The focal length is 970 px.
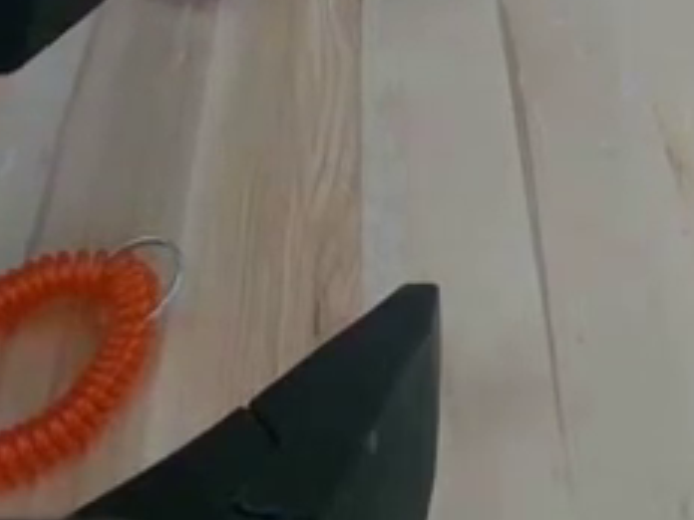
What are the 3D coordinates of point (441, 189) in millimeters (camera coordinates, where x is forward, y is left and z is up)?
(266, -26, 19)

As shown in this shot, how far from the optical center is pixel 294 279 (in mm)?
247

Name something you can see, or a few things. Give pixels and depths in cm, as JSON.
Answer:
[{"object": "orange keychain", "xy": [10, 369], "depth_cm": 22.9}]

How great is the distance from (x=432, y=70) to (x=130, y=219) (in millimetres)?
101

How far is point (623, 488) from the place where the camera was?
0.700 feet

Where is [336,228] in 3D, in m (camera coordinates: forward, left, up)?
(0.257, 0.002, 0.008)

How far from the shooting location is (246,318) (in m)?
0.240

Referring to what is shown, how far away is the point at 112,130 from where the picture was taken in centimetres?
27.6

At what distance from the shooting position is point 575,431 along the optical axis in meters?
0.222

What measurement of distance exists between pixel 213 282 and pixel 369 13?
11.5 centimetres

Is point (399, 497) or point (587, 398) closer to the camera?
point (399, 497)

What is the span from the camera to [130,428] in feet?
0.729

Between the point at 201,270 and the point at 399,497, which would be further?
the point at 201,270

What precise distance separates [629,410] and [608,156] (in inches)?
3.30

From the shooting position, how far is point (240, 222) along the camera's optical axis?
25.8 centimetres

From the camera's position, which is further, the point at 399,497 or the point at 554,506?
the point at 554,506

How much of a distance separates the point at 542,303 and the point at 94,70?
14.7 cm

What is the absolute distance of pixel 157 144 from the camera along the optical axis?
273mm
